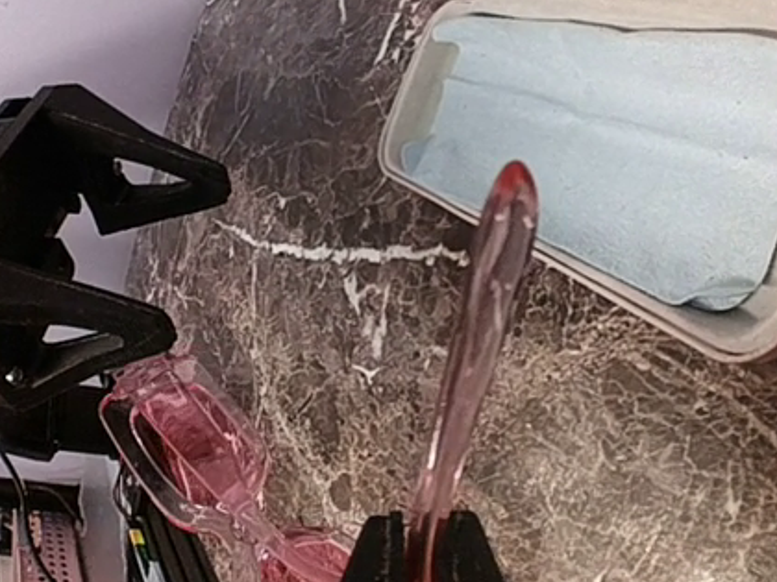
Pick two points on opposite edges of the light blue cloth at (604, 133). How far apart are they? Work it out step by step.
Actual size ≈ 5.7 cm
Edges: (582, 260), (623, 32)
Apparent size = √((623 - 582)² + (260 - 32)²) = 232 px
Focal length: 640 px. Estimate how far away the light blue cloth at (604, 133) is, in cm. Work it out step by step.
Distance from the camera = focal length × actual size / apparent size = 640 × 5.7 / 232 = 15.7 cm
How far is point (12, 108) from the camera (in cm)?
21.2
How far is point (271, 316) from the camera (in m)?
0.318
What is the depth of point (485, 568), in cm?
7.4
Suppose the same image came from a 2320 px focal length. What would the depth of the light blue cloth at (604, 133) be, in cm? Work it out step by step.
Distance from the camera = focal length × actual size / apparent size = 2320 × 5.7 / 232 = 57.0 cm
